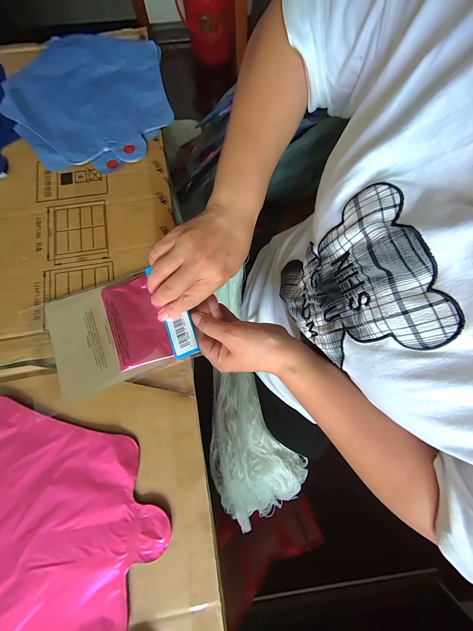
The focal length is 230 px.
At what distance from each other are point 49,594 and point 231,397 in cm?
30.1

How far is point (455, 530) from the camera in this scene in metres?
0.173

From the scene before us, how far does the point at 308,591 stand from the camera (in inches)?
32.87

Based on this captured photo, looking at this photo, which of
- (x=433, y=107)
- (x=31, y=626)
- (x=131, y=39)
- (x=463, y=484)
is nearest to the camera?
(x=433, y=107)

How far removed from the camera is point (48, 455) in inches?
9.18

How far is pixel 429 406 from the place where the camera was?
0.145 meters

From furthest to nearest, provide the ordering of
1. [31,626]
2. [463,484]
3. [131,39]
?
[131,39] > [31,626] > [463,484]

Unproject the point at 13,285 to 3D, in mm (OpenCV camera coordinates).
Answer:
(-263, -35, 277)

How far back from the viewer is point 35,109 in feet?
1.101

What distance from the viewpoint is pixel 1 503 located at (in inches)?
8.83

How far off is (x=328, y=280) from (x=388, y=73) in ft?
0.473

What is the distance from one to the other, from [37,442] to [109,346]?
0.115 m

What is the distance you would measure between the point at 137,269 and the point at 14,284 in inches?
5.63

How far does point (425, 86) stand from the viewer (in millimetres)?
140

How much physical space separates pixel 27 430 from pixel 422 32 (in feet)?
1.456

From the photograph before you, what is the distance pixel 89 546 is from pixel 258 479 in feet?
0.796

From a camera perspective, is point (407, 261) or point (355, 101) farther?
point (355, 101)

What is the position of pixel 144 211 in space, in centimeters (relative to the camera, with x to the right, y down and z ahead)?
(-12.0, -13.5, 30.5)

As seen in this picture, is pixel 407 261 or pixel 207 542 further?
pixel 207 542

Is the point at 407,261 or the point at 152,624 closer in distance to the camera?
the point at 407,261

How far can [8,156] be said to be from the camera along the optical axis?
0.319 metres

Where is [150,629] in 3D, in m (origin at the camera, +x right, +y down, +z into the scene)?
(-0.075, 0.275, 0.205)

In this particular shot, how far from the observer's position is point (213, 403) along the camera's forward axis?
18.38 inches
